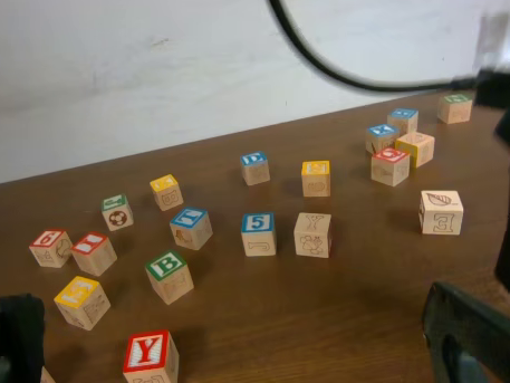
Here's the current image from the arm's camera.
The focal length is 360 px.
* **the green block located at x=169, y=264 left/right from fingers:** Left 1.9in.
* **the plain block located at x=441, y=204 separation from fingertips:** 11.7in.
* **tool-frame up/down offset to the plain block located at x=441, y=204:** Down 3.4in.
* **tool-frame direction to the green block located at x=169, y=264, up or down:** Down.
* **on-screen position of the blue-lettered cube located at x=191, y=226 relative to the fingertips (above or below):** Above.
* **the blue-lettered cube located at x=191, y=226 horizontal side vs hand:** Left.
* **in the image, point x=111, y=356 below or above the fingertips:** Below.
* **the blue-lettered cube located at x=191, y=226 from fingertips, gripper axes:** Left 1.2in / down 5.0in / forward 9.4in.
